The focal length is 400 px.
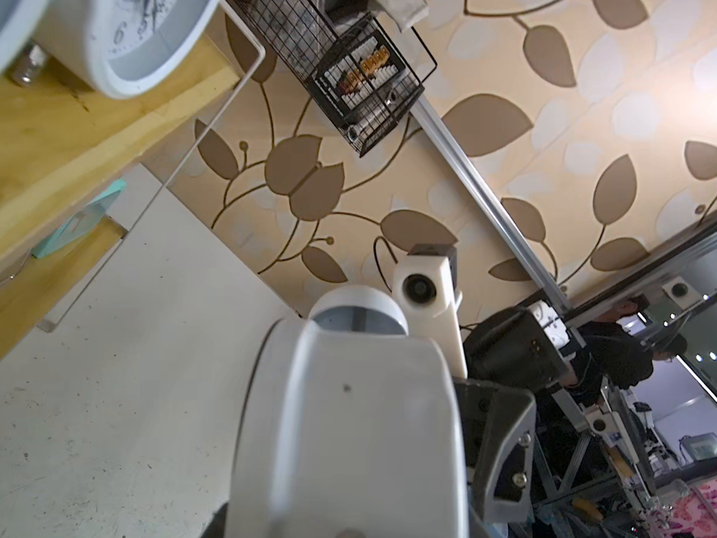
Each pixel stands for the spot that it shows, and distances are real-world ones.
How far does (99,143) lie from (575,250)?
802 mm

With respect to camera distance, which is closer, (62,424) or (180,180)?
(62,424)

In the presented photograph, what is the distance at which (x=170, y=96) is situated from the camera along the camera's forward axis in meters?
0.195

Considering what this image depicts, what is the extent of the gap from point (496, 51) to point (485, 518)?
0.638 metres

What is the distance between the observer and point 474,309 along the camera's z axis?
0.845 metres

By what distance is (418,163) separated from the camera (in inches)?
28.54

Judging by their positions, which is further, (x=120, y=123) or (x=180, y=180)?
(x=180, y=180)

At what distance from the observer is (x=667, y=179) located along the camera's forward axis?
2.294 ft

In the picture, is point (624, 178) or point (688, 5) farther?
point (624, 178)

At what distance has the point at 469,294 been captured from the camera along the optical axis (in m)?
0.831

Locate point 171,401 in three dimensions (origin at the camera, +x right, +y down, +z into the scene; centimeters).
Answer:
(-23.0, 15.3, 46.7)

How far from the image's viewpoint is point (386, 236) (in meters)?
0.793

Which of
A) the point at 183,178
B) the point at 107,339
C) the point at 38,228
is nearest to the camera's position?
the point at 38,228

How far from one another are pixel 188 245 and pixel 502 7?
0.591m

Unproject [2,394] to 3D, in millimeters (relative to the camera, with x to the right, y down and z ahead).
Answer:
(-325, 108, 342)

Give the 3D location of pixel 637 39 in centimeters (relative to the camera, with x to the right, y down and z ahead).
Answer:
(41.0, -31.4, 62.1)

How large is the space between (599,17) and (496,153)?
0.700 feet

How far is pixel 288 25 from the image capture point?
51.1 cm

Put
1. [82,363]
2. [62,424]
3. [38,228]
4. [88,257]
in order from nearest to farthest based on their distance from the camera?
[38,228]
[88,257]
[62,424]
[82,363]

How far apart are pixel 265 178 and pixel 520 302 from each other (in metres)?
0.560

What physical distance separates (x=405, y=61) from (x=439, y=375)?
63.9cm

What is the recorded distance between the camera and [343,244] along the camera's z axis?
0.807m

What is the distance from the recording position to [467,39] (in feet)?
2.089
